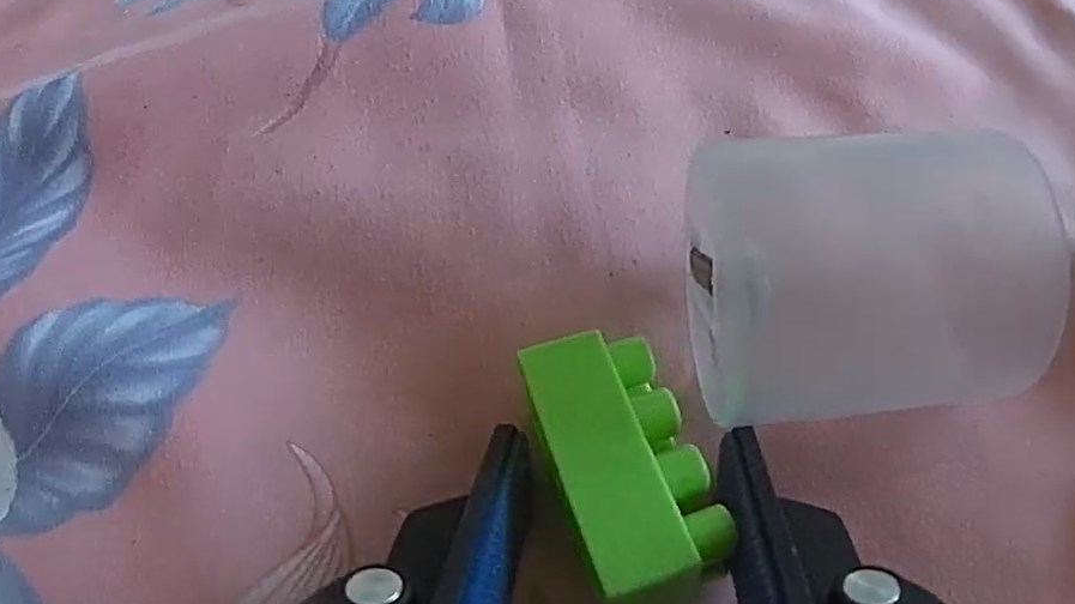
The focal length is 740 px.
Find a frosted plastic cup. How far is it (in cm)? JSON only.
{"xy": [871, 271], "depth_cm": 10.1}
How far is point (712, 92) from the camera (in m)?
0.166
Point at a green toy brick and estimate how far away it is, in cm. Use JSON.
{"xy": [652, 531], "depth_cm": 9.3}
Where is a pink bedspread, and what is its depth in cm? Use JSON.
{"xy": [132, 191], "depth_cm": 13.6}
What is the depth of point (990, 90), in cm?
17.9
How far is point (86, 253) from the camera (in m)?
0.127
